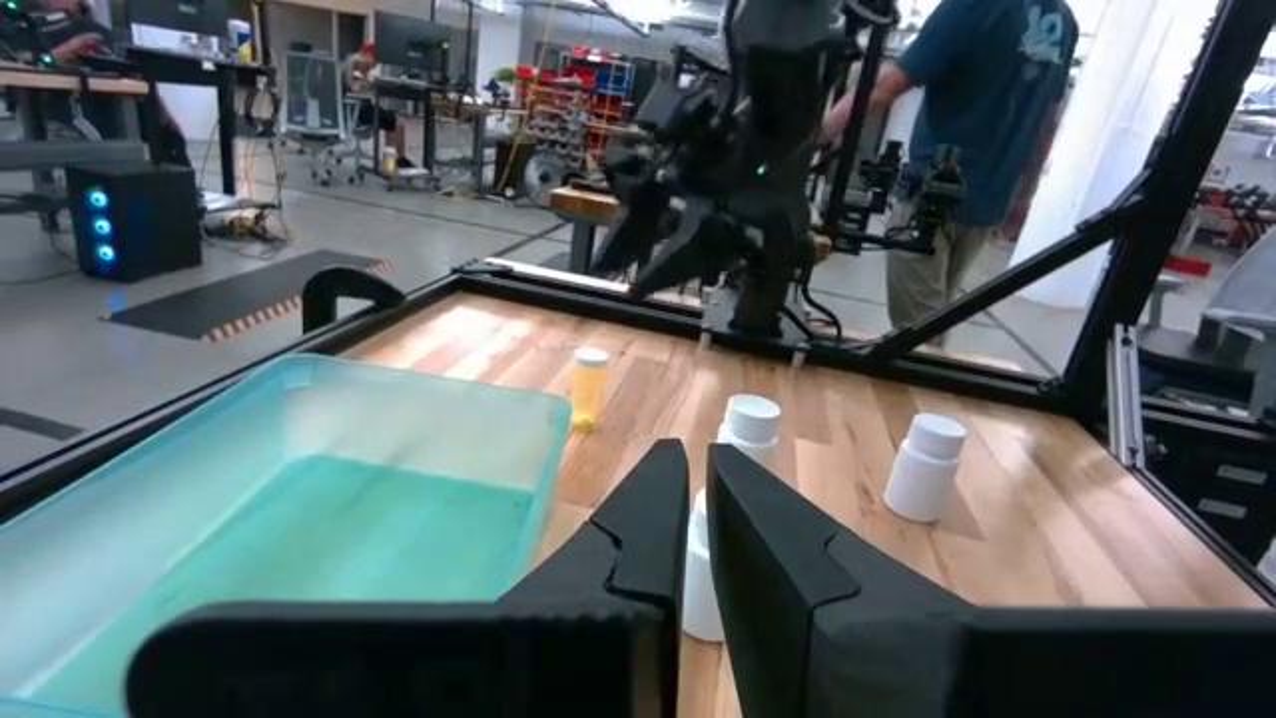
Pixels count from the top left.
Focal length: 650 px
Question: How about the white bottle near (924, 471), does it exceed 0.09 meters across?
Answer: No

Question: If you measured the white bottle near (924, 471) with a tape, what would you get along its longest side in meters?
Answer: My estimate is 0.079 meters.

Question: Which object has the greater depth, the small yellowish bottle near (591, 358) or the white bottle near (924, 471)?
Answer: The small yellowish bottle is further.

